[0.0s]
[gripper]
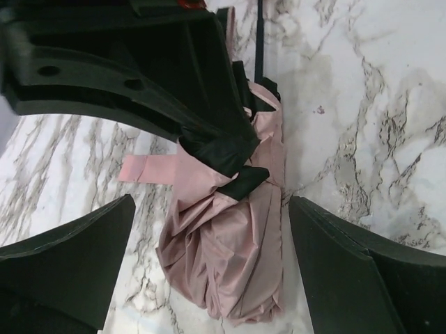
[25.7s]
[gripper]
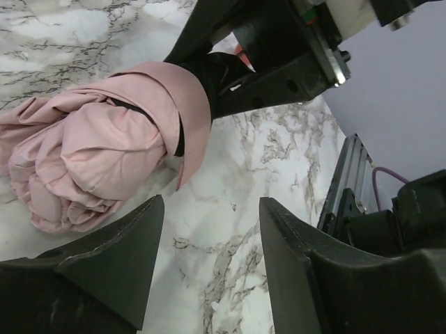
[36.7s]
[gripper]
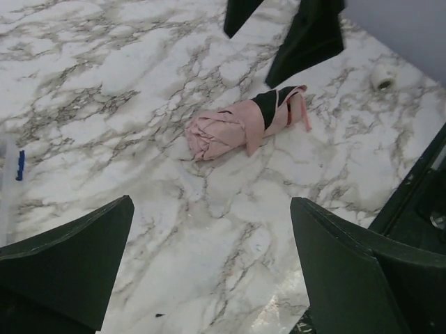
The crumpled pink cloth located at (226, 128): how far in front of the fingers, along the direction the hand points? 18.0 centimetres
